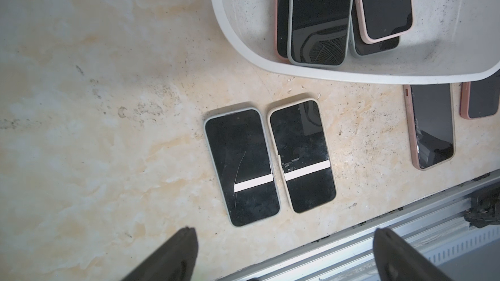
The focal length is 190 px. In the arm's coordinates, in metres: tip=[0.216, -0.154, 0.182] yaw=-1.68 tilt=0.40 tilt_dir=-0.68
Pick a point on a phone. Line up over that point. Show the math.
Phone: at (235, 130)
Going straight down, the gripper lands at: (250, 147)
Offset right in the picture ≈ -0.019 m
Offset up in the picture ≈ 0.022 m
Picture right, in the arm's axes = (cos(yaw), sin(yaw)) = (cos(-1.68), sin(-1.68)) = (-0.109, -0.994)
Picture up, in the arm's axes = (-sin(yaw), cos(yaw)) = (0.994, -0.109)
Move = offset right * picture right + offset up * picture up = -0.019 * (-0.109, -0.994) + 0.022 * (0.994, -0.109) = (0.024, 0.016) m
New position = tip + move = (0.216, -0.154) + (0.024, 0.016) = (0.240, -0.138) m
Length of the move = sqrt(0.024^2 + 0.016^2) = 0.029 m
Lined up before moving (within 0.02 m)? 0.029 >= 0.02, so no
